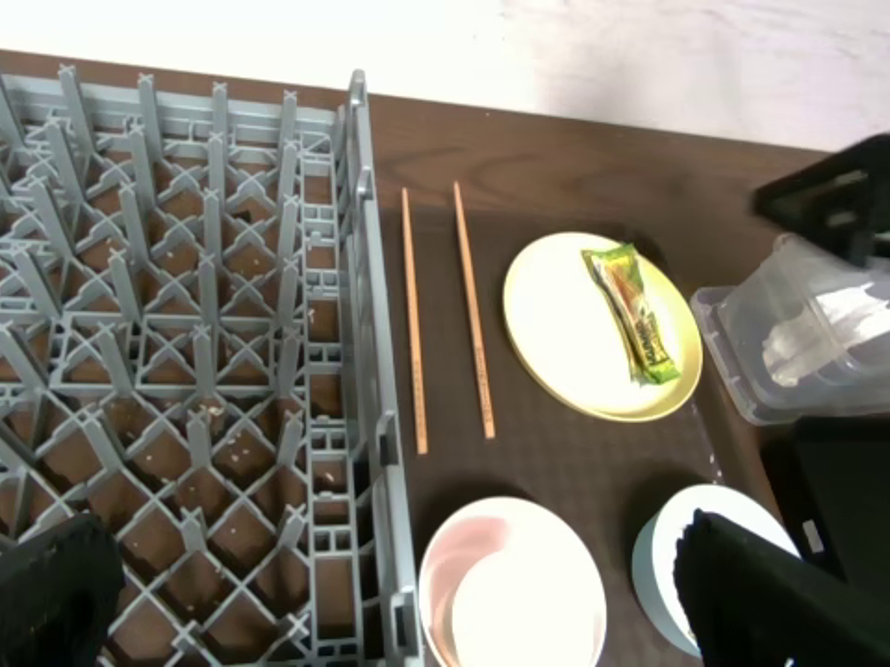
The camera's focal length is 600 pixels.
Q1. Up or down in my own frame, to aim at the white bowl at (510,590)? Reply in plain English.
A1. That's a move down.

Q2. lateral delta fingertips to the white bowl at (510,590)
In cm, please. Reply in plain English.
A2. 8.1 centimeters to the right, approximately.

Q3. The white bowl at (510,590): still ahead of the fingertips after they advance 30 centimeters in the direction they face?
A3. No

